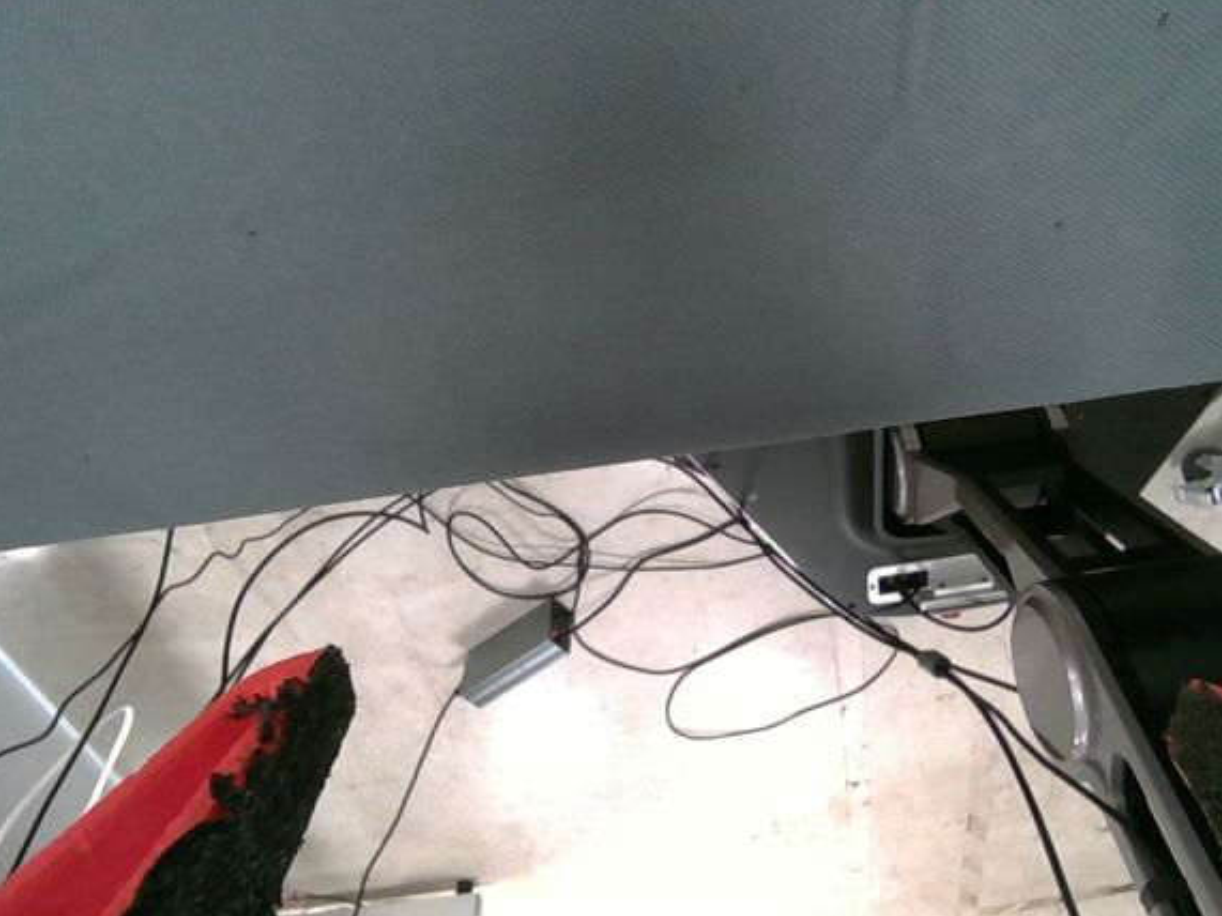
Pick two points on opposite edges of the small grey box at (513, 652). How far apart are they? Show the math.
True size ≈ 22.4 cm
Edge pixels: (459, 687), (570, 618)
Size in the image = √((570 - 459)² + (687 - 618)²) = 131 px
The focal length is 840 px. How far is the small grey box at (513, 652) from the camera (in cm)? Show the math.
Distance from the camera = focal length · true size / size in the image = 840 · 22.4 / 131 = 143.6 cm
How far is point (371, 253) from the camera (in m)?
0.162
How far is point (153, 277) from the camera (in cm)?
16.1
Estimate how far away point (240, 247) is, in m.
0.159
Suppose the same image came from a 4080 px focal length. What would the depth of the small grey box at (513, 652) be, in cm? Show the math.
Distance from the camera = focal length · true size / size in the image = 4080 · 22.4 / 131 = 697.6 cm
